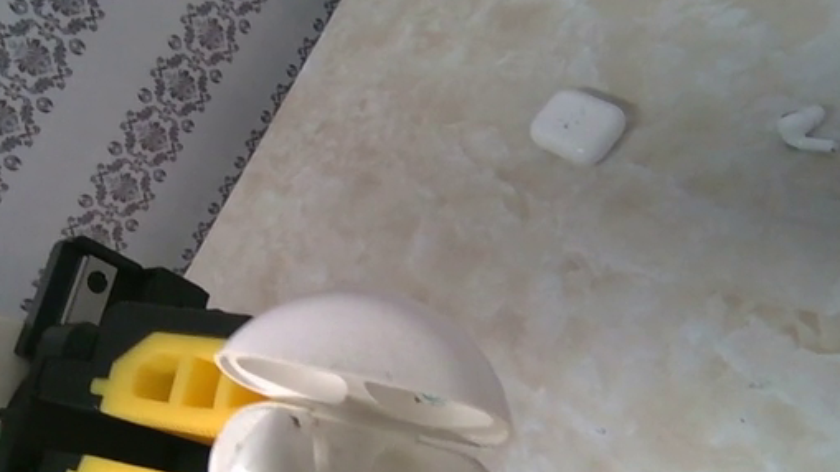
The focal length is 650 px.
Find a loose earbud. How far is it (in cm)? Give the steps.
Location: (804, 127)
Edges: (797, 111), (811, 150)
Apparent size = sqrt((811 - 797)^2 + (150 - 111)^2) = 41 px
True size: about 2.4 cm
Depth = focal length * true size / apparent size = 650 * 2.4 / 41 = 38.0 cm
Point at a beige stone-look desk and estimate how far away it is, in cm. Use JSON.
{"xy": [665, 339], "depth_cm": 37.6}
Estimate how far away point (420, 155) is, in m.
0.533
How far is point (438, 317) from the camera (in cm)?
10.0
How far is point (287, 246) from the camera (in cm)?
59.3
